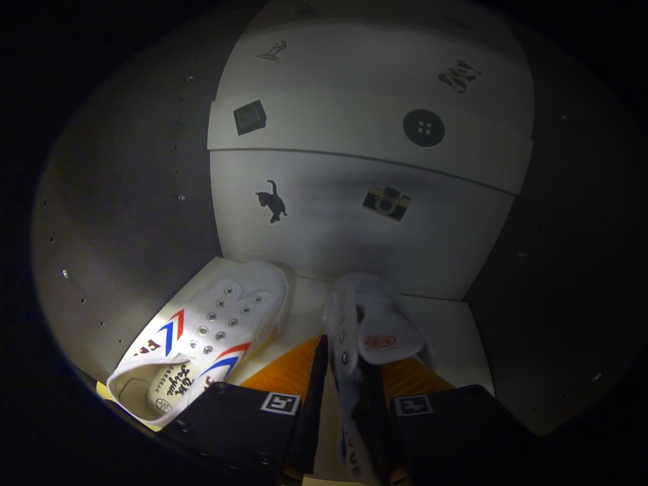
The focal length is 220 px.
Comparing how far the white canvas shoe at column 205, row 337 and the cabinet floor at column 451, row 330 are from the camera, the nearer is the white canvas shoe.
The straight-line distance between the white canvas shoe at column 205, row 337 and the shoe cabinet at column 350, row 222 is 19 cm.
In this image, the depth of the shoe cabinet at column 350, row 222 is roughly 23 cm.
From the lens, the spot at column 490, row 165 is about 16 cm away.
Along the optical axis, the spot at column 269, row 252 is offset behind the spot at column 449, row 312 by 7 cm.
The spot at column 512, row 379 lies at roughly 9 cm from the camera.
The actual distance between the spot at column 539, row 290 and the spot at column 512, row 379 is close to 9 cm.
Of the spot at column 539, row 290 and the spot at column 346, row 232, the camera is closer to the spot at column 539, row 290.
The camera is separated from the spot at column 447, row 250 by 22 cm.
